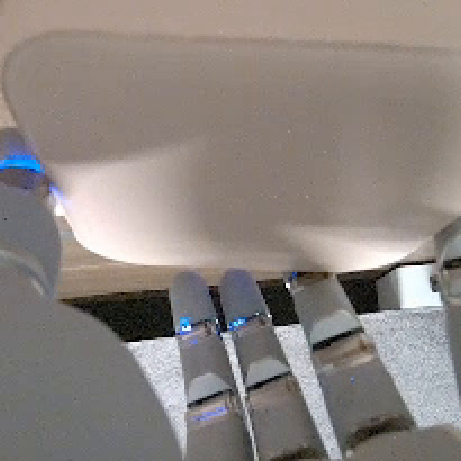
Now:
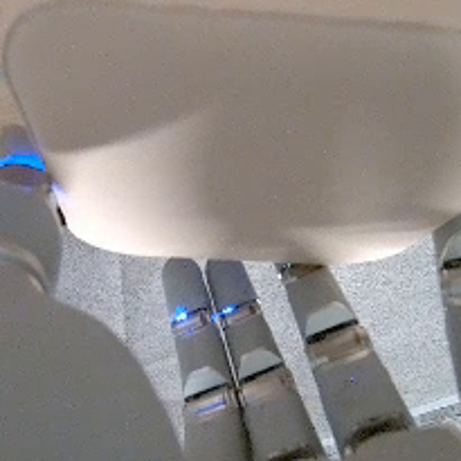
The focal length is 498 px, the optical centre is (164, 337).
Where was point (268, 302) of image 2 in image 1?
hidden
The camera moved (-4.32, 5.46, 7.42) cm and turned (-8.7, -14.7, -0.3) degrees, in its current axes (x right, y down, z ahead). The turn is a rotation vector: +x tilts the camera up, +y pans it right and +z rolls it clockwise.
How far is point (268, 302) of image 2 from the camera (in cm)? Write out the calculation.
Match in image 1: hidden, so can't triangulate
Depth by eye ≈ 50.8 cm
